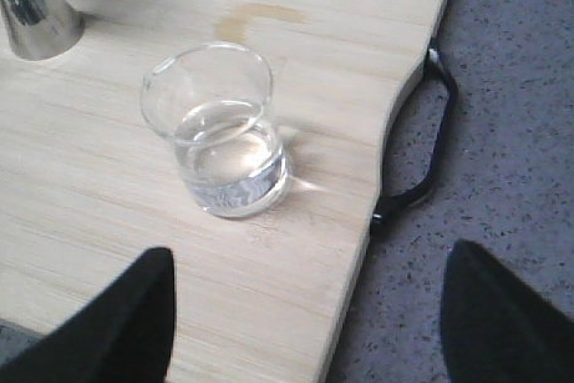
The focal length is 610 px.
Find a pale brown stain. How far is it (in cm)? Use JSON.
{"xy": [230, 29], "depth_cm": 33.0}
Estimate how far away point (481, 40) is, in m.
0.332
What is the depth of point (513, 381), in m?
0.083
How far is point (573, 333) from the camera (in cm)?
8.3
